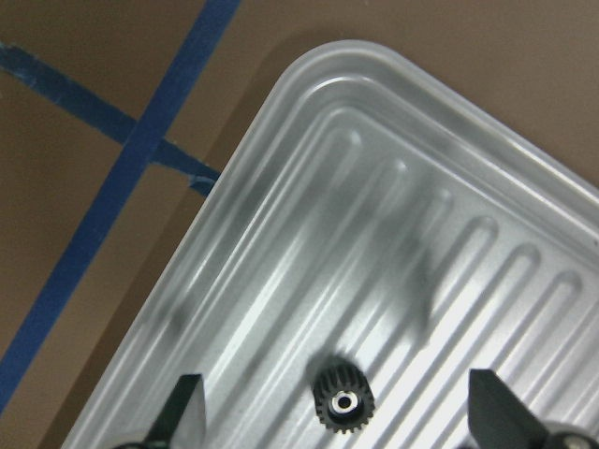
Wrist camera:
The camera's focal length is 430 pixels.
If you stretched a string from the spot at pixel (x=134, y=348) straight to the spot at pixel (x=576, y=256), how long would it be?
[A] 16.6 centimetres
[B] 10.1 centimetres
A
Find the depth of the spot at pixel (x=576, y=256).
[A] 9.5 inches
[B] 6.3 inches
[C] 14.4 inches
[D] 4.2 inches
B
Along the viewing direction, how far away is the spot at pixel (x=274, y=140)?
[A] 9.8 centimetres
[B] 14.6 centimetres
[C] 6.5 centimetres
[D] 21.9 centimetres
B
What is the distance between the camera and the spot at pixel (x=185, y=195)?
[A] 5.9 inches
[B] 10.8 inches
A
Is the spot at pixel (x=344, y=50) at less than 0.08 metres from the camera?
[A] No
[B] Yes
A
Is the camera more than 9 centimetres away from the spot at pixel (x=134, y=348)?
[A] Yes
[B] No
A
